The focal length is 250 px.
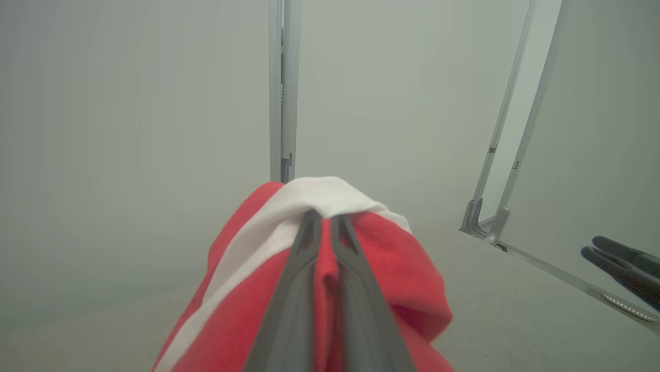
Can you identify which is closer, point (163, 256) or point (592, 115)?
point (163, 256)

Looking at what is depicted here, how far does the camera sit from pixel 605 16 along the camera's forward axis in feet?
2.303

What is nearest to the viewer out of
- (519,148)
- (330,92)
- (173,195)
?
(173,195)

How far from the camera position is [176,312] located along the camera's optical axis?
0.334m

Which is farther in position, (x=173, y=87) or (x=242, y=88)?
(x=242, y=88)

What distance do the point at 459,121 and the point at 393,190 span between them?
1.223ft

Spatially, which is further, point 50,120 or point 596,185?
point 596,185

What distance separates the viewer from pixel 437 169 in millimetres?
1018

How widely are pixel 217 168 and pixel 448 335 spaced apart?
1.813 feet

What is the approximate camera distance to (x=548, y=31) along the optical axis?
88.9 cm

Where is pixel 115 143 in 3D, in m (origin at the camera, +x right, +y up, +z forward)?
(-0.410, 0.081, 0.477)

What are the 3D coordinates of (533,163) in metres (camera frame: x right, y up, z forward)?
(0.792, 0.088, 0.972)

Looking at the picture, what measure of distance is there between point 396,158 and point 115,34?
0.773 m

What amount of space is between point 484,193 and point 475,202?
0.199 feet

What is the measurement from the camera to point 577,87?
80.9 centimetres

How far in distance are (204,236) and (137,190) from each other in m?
0.179

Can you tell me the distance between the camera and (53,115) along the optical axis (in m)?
0.417

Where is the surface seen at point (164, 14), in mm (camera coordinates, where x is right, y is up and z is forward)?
(-300, 311, 458)

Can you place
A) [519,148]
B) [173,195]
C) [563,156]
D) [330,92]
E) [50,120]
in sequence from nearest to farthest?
1. [50,120]
2. [173,195]
3. [330,92]
4. [563,156]
5. [519,148]

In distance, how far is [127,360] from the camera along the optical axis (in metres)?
0.261

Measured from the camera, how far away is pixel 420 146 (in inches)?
36.42

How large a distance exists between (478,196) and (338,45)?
3.173 ft

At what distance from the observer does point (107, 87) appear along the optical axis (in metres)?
0.447
